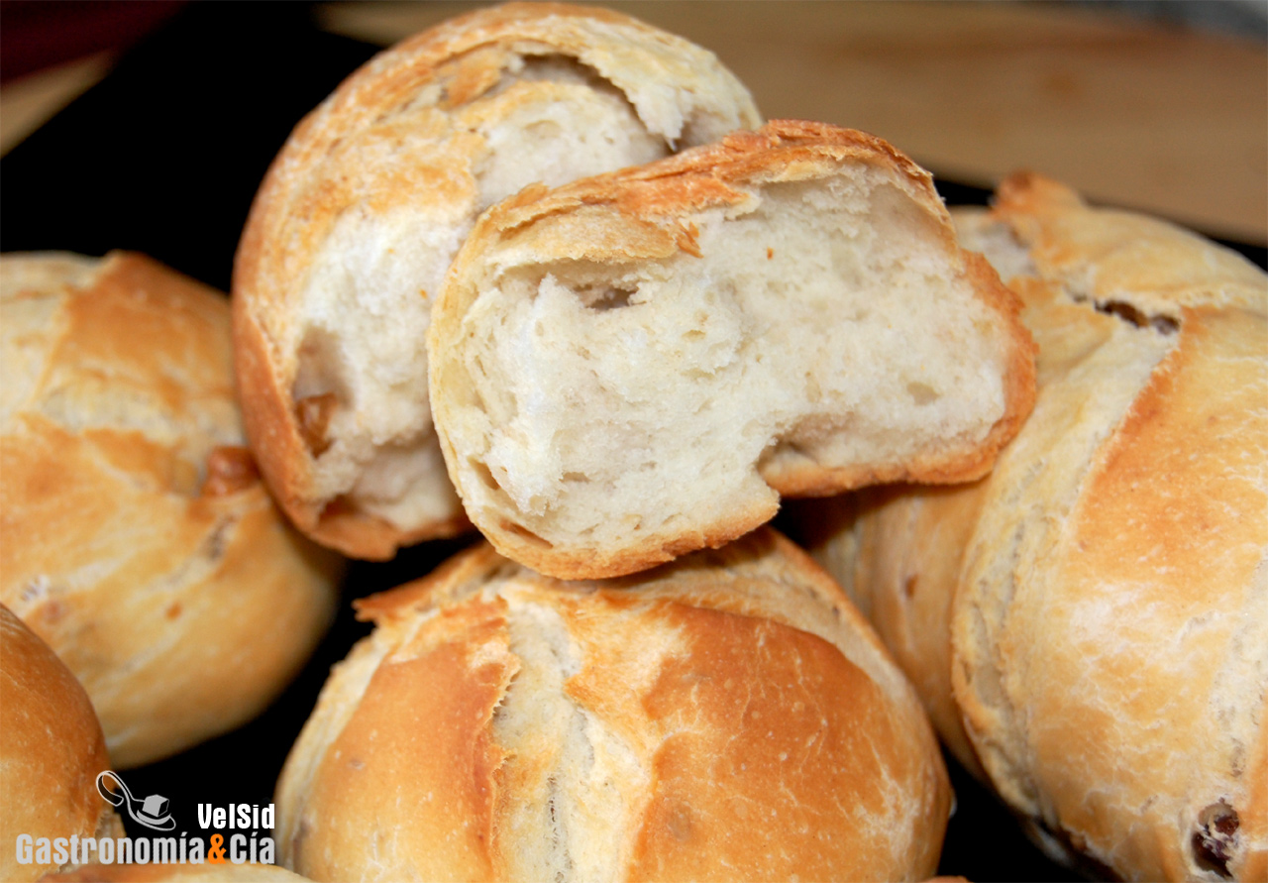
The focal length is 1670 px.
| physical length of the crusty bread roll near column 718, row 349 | 6.8 cm |
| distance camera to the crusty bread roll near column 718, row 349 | 19.5 cm |
